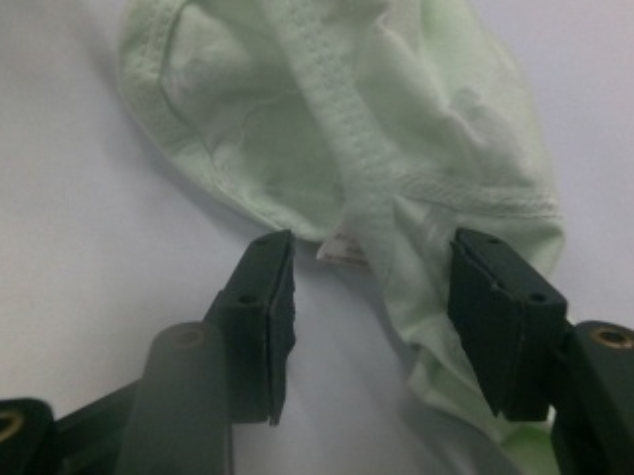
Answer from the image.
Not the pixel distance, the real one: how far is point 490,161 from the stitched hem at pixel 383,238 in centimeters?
Best guess: 2.6 centimeters.

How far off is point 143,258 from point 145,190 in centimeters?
Best guess: 2.3 centimeters.

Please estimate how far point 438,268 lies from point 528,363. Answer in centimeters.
That's roughly 2.7 centimeters.

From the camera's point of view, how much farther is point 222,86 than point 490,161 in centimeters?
Approximately 2.0 centimeters.

